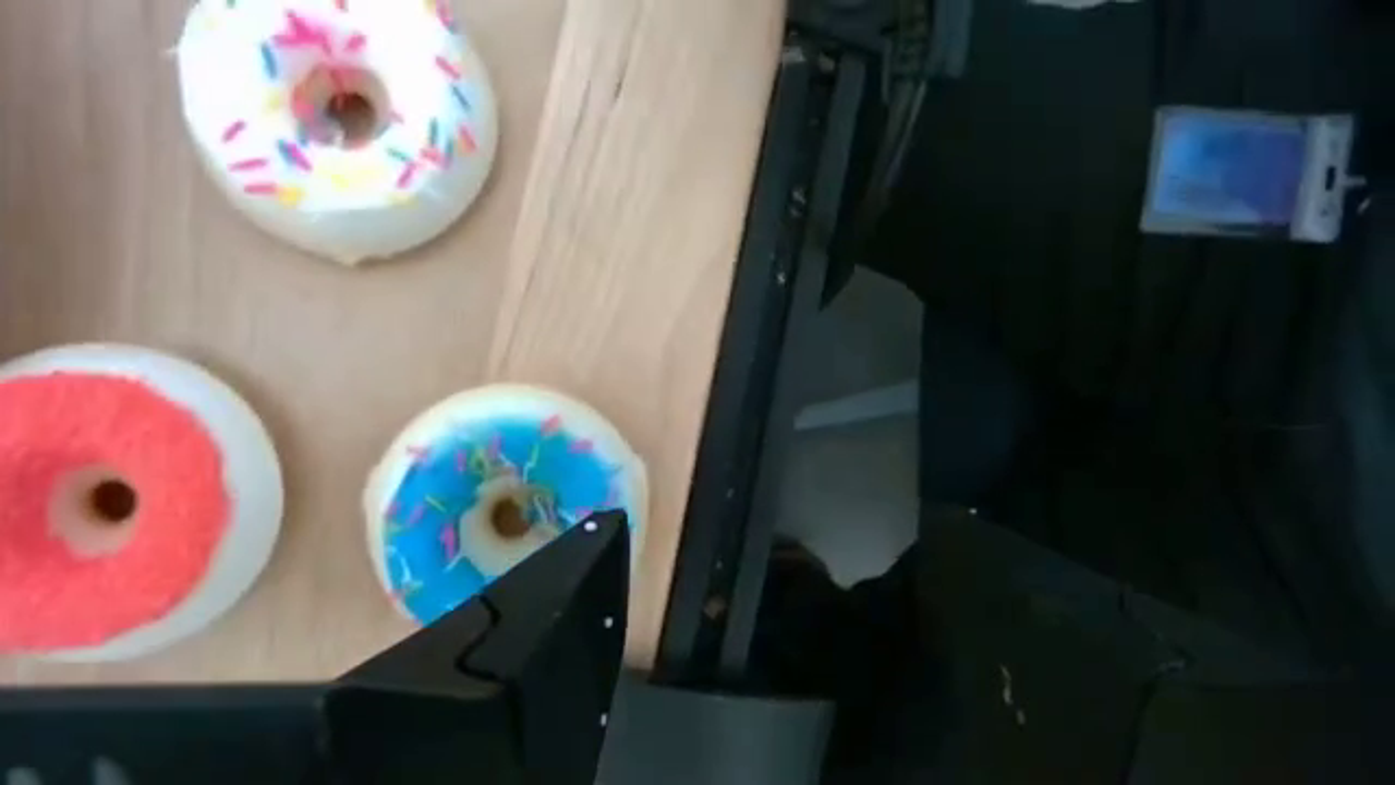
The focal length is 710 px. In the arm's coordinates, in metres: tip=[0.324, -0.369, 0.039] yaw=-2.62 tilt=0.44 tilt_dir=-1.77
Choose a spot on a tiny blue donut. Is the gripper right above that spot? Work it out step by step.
Tiny blue donut: pixel (502, 513)
Going straight down, the gripper lands at: (680, 480)
Error right in the picture ≈ -0.039 m
Error up in the picture ≈ -0.002 m
Picture right, in the arm's axes = (cos(yaw), sin(yaw)) = (cos(-2.62), sin(-2.62)) = (-0.867, -0.498)
Picture up, in the arm's axes = (-sin(yaw), cos(yaw)) = (0.498, -0.867)
Move = error right · picture right + error up · picture up = -0.039 · (-0.867, -0.498) + (-0.002) · (0.498, -0.867) = (0.033, 0.021) m
Target = tip + move = (0.324, -0.369) + (0.033, 0.021) = (0.357, -0.348) m
Distance to move = √(0.033² + 0.021²) = 0.039 m
Lined up (within 0.02 m)? 0.039 ≥ 0.02, so no
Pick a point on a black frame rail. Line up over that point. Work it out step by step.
Black frame rail: pixel (742, 373)
Going straight down, the gripper lands at: (680, 480)
Error right in the picture ≈ 0.015 m
Error up in the picture ≈ 0.024 m
Picture right, in the arm's axes = (cos(yaw), sin(yaw)) = (cos(-2.62), sin(-2.62)) = (-0.867, -0.498)
Picture up, in the arm's axes = (-sin(yaw), cos(yaw)) = (0.498, -0.867)
Move = error right · picture right + error up · picture up = 0.015 · (-0.867, -0.498) + 0.024 · (0.498, -0.867) = (-0.001, -0.028) m
Target = tip + move = (0.324, -0.369) + (-0.001, -0.028) = (0.323, -0.397) m
Distance to move = √((-0.001)² + (-0.028)²) = 0.028 m
Lined up before the move (within 0.02 m)? 0.028 ≥ 0.02, so no
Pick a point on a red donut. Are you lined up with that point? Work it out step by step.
Red donut: pixel (99, 502)
Going straight down, the gripper lands at: (680, 480)
Error right in the picture ≈ -0.101 m
Error up in the picture ≈ 0.004 m
Picture right, in the arm's axes = (cos(yaw), sin(yaw)) = (cos(-2.62), sin(-2.62)) = (-0.867, -0.498)
Picture up, in the arm's axes = (-sin(yaw), cos(yaw)) = (0.498, -0.867)
Move = error right · picture right + error up · picture up = -0.101 · (-0.867, -0.498) + 0.004 · (0.498, -0.867) = (0.090, 0.047) m
Target = tip + move = (0.324, -0.369) + (0.090, 0.047) = (0.414, -0.322) m
Distance to move = √(0.090² + 0.047²) = 0.102 m
Lined up (within 0.02 m)? 0.102 ≥ 0.02, so no
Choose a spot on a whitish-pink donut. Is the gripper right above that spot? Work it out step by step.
Whitish-pink donut: pixel (338, 110)
Going straight down, the gripper lands at: (680, 480)
Error right in the picture ≈ -0.067 m
Error up in the picture ≈ 0.073 m
Picture right, in the arm's axes = (cos(yaw), sin(yaw)) = (cos(-2.62), sin(-2.62)) = (-0.867, -0.498)
Picture up, in the arm's axes = (-sin(yaw), cos(yaw)) = (0.498, -0.867)
Move = error right · picture right + error up · picture up = -0.067 · (-0.867, -0.498) + 0.073 · (0.498, -0.867) = (0.094, -0.030) m
Target = tip + move = (0.324, -0.369) + (0.094, -0.030) = (0.418, -0.399) m
Distance to move = √(0.094² + (-0.030)²) = 0.099 m
Lined up (within 0.02 m)? 0.099 ≥ 0.02, so no
